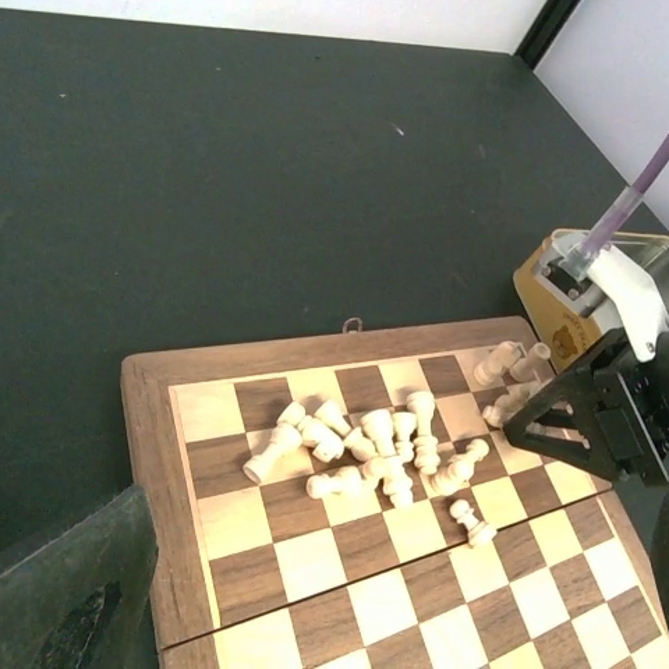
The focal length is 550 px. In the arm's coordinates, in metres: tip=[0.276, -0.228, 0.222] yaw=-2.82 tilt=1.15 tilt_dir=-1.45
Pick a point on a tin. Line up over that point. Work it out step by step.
Tin: pixel (567, 300)
Spot straight below the gripper: (226, 658)
Error right in the picture: about 0.125 m
Error up in the picture: about 0.161 m
Picture right, in the arm's axes = (cos(yaw), sin(yaw)) = (cos(-2.82), sin(-2.82)) = (-0.949, -0.316)
Picture up, in the arm's axes = (-sin(yaw), cos(yaw)) = (0.316, -0.949)
Move = error right * picture right + error up * picture up = 0.125 * (-0.949, -0.316) + 0.161 * (0.316, -0.949) = (-0.068, -0.192) m
New position = tip + move = (0.276, -0.228) + (-0.068, -0.192) = (0.208, -0.420) m
Length of the move = sqrt((-0.068)^2 + (-0.192)^2) = 0.204 m
Lined up already (within 0.02 m)? 0.204 >= 0.02, so no
